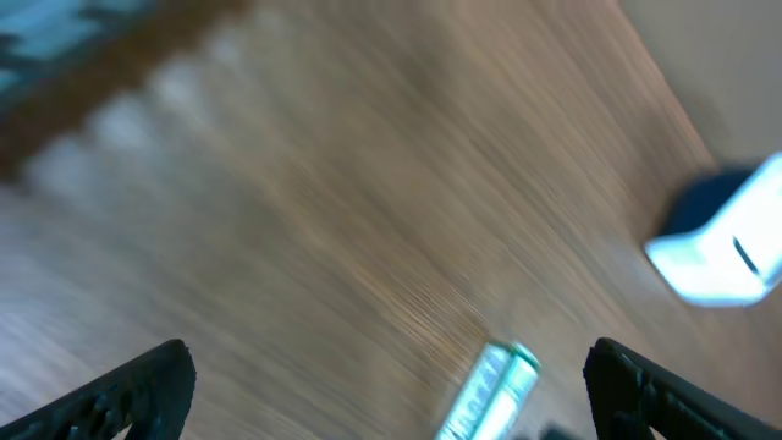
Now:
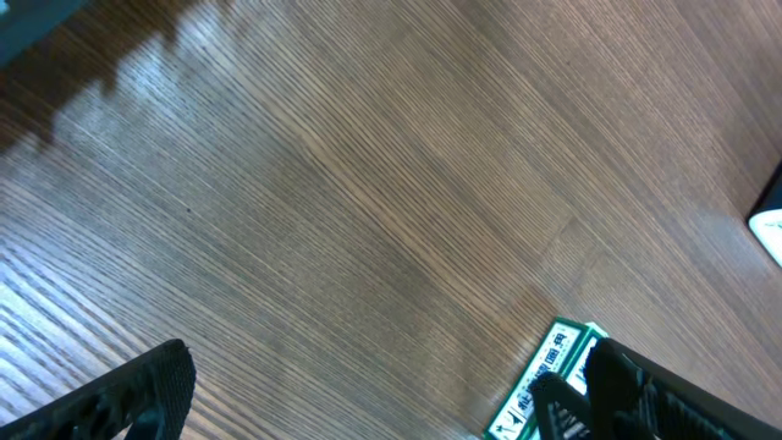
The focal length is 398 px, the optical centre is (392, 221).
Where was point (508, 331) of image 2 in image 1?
[447, 354]
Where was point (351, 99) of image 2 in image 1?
[309, 152]
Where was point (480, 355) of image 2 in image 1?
[424, 377]
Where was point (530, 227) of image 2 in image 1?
[467, 263]
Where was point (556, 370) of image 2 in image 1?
[490, 389]
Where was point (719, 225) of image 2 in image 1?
[621, 254]
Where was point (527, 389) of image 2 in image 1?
[467, 407]
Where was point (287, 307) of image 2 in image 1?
[250, 341]
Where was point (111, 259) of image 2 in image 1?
[80, 303]
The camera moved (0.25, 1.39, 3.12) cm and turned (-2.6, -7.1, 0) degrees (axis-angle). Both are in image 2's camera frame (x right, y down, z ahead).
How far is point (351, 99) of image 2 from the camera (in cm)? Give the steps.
In image 1: (309, 152)
Lens distortion: small
Without the rotation = (309, 152) rotated by (2.6, 7.1, 0) degrees = (359, 135)
Disparity in y = 135 - 99 = 36 px
Pixels from centre = 135 - 221 = -86 px
Depth = (focal length * move down - pixels from centre * move ahead) / disparity = (398 * 1.39 - (-86) * 3.12) / 36 = (553.22 - (-268.32)) / 36 = 821.54 / 36 = 22.8 cm
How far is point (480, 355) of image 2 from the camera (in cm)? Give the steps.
In image 1: (424, 377)
Lens distortion: small
Without the rotation = (424, 377) rotated by (2.6, 7.1, 0) degrees = (473, 359)
Disparity in x = 473 - 480 = -7 px, too small to triangulate
Depth by eye: about 25.4 cm
